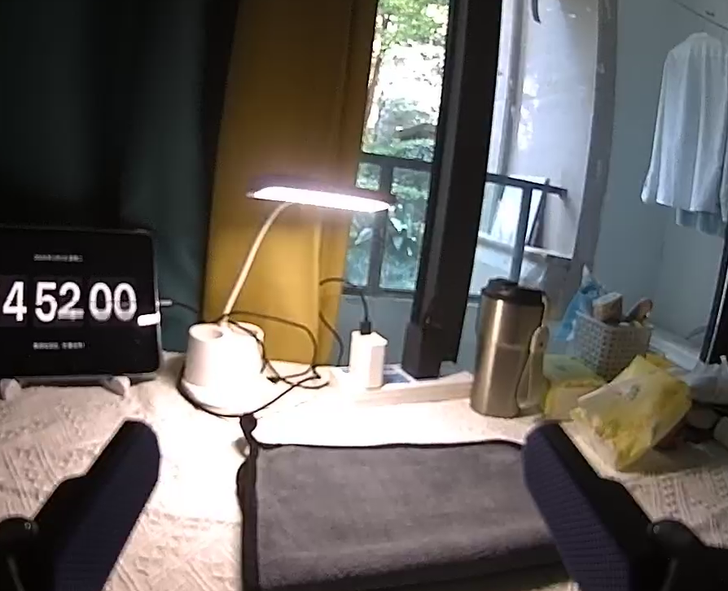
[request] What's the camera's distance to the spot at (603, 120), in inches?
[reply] I'd estimate 88.5 in.
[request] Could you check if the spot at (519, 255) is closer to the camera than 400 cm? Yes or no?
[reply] Yes
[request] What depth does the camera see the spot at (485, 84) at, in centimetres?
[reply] 73.5 cm from the camera.
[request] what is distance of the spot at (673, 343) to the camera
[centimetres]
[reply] It's about 202.6 cm away.
